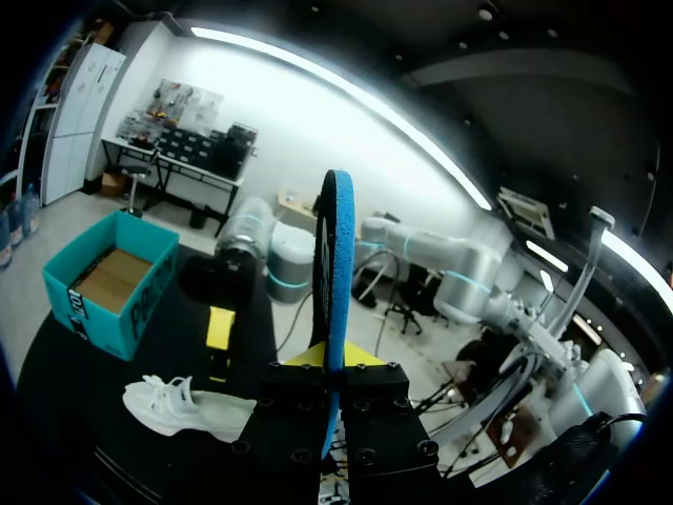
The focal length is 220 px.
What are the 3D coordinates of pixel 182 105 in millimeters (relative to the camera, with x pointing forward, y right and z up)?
(1925, -2113, 2083)

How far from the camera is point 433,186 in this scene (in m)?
3.573

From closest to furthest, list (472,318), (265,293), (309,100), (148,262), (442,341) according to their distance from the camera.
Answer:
(472,318) < (148,262) < (265,293) < (309,100) < (442,341)

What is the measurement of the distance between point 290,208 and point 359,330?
5.346 feet

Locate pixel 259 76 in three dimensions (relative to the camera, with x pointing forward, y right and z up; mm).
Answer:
(2117, -1058, 2467)

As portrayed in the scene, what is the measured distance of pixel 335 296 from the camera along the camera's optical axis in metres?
0.081

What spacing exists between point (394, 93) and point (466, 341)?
4.624 m

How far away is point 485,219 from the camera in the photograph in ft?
14.162

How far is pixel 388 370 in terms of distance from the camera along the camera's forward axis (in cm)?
8.1

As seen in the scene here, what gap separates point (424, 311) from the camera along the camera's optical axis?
3.276 metres

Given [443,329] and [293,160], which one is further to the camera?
[443,329]

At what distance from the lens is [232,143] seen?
2150mm

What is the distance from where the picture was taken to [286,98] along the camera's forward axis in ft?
7.797

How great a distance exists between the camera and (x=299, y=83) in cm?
232.6

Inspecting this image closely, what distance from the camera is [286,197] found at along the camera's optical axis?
112.83 inches

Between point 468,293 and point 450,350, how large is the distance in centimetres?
341.8

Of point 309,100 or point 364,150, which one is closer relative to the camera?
point 309,100

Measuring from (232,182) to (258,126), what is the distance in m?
0.886

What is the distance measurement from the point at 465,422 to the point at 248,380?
0.798 metres

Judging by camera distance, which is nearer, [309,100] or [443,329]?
[309,100]

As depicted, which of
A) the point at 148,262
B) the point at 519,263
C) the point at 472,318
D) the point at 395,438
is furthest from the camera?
the point at 519,263

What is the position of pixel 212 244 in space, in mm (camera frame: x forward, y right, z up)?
(2390, -1504, 166)

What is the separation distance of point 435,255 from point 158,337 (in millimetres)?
729
